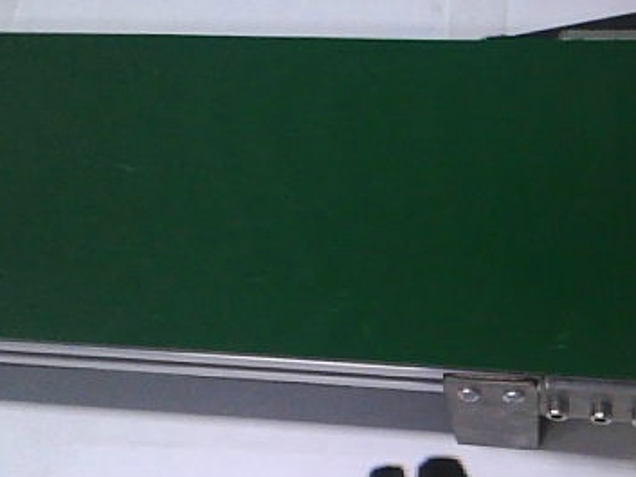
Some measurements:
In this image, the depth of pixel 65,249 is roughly 14 in.
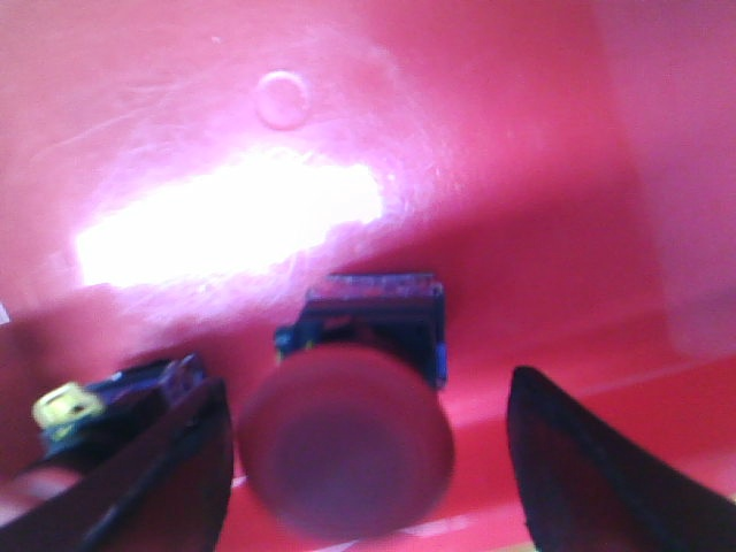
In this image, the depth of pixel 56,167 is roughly 7 in.
